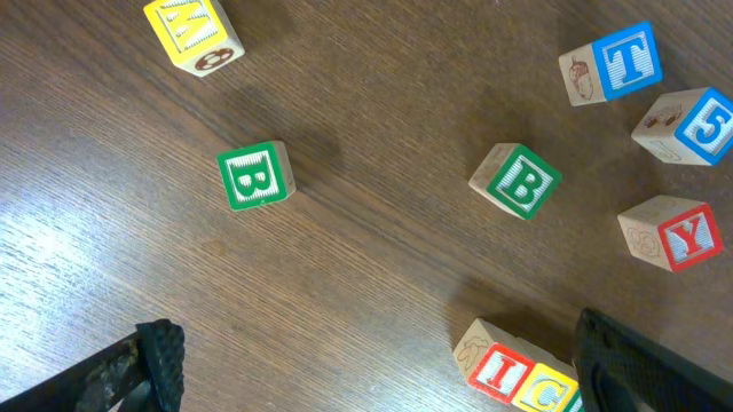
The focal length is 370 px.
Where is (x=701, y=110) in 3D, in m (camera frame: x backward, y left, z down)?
(-0.189, -0.172, -0.050)

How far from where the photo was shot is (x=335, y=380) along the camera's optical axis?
24.1 cm

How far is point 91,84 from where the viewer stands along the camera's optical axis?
20.8 cm

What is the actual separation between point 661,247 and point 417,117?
0.503ft

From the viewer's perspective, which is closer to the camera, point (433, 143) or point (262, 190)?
point (262, 190)

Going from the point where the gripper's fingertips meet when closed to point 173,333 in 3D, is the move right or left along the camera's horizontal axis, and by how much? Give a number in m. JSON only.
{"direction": "left", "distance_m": 0.044}

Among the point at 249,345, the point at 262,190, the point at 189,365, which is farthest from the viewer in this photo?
the point at 249,345

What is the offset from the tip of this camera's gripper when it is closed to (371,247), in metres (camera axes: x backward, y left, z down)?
(-0.132, -0.004, -0.009)

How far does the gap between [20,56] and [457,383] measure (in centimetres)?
32.5

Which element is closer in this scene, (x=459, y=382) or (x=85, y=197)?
(x=85, y=197)

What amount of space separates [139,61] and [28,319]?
0.573ft

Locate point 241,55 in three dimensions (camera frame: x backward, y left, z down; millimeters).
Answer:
(-208, 70, -85)

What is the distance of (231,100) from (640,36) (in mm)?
216

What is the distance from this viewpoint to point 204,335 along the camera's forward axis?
0.234 meters

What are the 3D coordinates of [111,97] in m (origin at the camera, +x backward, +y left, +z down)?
(-0.209, 0.145, -0.062)

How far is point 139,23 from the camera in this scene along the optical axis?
0.204m

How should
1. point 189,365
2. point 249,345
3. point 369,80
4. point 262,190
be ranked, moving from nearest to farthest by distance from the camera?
1. point 189,365
2. point 262,190
3. point 369,80
4. point 249,345

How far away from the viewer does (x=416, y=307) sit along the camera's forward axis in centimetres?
23.4

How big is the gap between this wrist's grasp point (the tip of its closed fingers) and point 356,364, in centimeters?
16.0

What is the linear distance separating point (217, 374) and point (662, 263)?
277 mm

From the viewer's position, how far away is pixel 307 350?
0.779ft

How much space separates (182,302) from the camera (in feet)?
0.754

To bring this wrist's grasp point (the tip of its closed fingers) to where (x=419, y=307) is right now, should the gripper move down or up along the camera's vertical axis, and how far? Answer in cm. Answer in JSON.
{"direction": "down", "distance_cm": 3.0}

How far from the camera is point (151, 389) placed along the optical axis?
0.077 m

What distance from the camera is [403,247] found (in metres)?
0.228

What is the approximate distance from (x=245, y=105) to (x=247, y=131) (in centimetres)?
1.4

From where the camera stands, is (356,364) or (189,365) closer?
(189,365)
